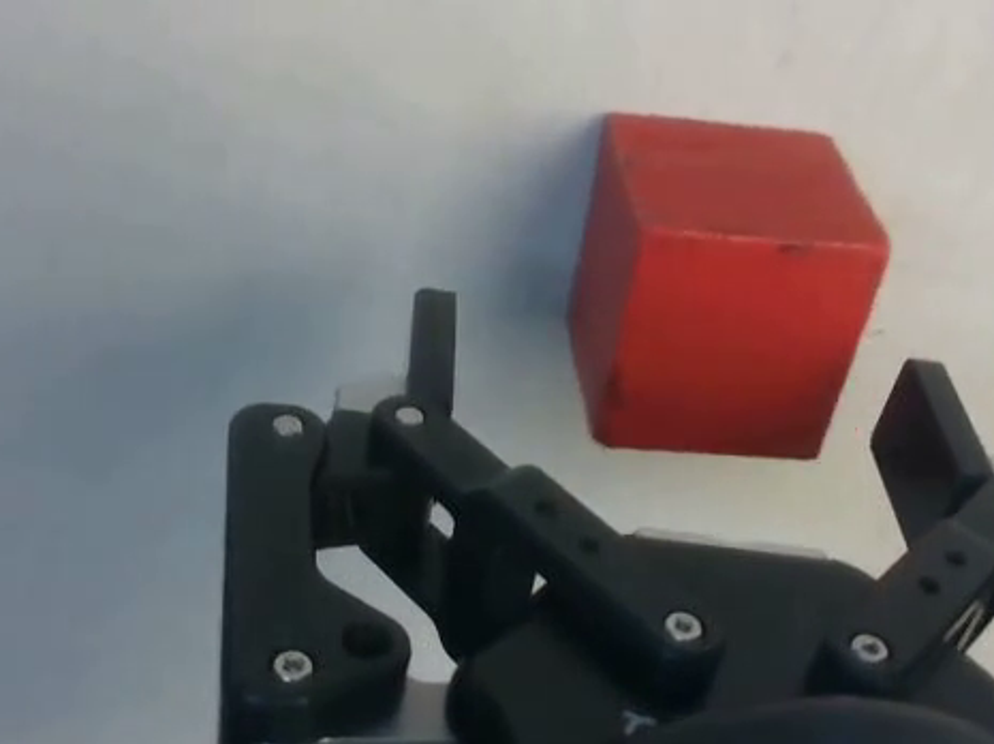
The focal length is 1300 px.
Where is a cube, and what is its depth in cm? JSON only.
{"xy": [727, 287], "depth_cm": 24.3}
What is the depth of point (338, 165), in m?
0.277
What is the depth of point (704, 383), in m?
0.257
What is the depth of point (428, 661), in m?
0.391
